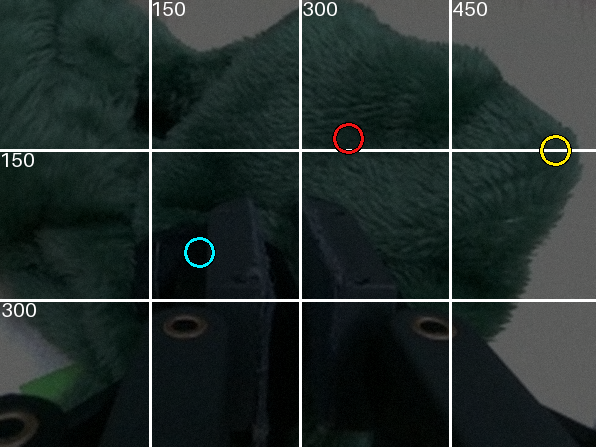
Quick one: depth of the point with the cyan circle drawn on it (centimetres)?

9.6 centimetres.

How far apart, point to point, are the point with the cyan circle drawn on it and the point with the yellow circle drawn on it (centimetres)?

6.3 centimetres.

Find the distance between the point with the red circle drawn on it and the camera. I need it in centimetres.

9.9 centimetres.

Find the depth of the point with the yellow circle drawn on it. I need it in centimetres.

9.2 centimetres.

